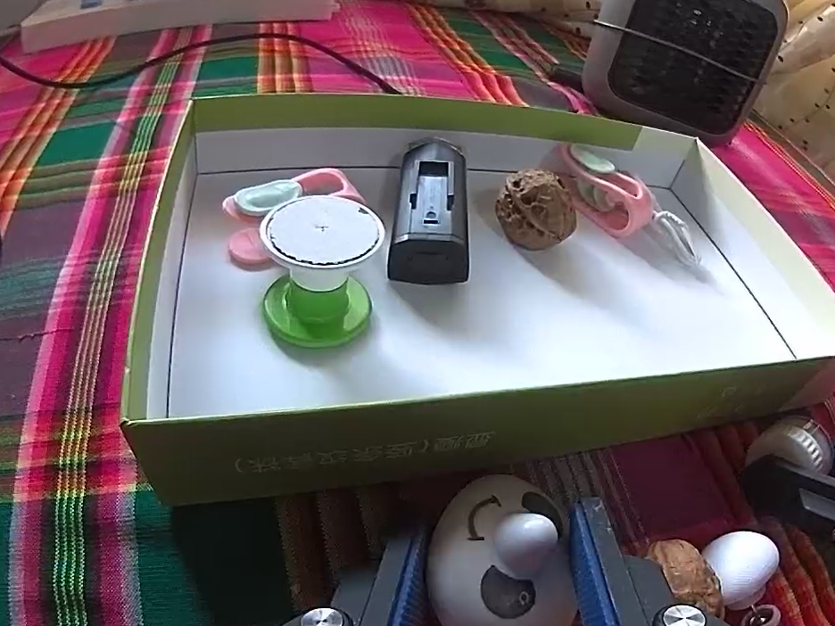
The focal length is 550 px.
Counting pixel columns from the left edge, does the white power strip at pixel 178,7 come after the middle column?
no
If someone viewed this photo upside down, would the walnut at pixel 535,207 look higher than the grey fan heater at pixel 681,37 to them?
yes
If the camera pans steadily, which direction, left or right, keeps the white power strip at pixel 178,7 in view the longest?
left
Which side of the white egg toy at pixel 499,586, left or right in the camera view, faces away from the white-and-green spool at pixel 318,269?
right
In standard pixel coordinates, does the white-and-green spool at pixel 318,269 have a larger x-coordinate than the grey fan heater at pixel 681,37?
no
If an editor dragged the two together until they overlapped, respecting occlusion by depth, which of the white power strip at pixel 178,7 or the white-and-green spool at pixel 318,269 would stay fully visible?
the white-and-green spool
